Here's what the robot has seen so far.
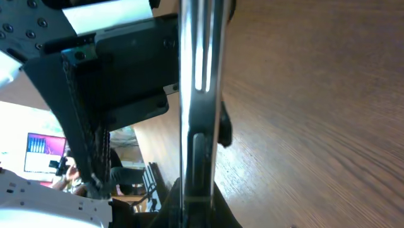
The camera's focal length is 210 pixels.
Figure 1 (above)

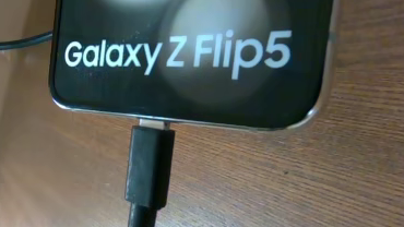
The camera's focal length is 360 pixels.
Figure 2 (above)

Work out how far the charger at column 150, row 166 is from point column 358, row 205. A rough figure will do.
14 centimeters
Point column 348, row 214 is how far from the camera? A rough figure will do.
18 centimeters
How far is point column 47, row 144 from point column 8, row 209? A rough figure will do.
16 centimeters
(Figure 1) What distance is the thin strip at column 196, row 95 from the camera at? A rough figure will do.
5 centimeters
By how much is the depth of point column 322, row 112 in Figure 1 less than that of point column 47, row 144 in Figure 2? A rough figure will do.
21 centimeters
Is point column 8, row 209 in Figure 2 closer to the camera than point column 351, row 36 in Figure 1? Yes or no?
no
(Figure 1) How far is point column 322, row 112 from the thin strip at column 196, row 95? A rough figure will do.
25 centimeters
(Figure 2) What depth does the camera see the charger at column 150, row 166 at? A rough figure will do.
8 centimeters
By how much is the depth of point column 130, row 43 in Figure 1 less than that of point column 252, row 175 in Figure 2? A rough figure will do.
10 centimeters
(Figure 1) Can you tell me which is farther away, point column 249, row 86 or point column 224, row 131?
point column 249, row 86
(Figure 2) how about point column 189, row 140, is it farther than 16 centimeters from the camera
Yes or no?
yes
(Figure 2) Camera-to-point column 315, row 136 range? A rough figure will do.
21 centimeters
